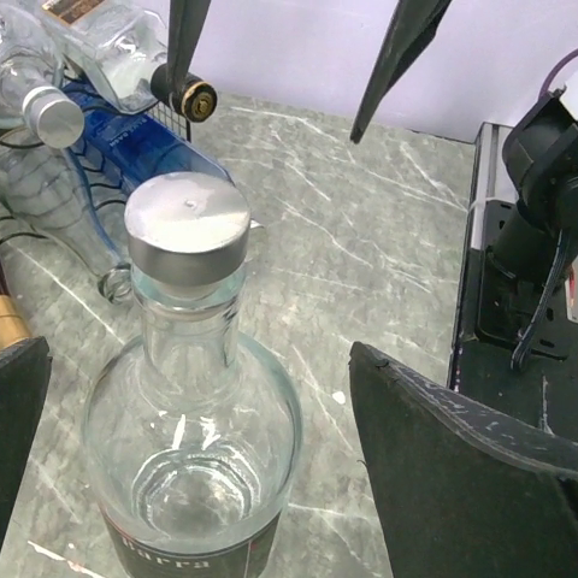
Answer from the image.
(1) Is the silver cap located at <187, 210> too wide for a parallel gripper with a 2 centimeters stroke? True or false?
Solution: True.
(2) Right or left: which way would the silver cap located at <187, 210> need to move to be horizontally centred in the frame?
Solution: Right.
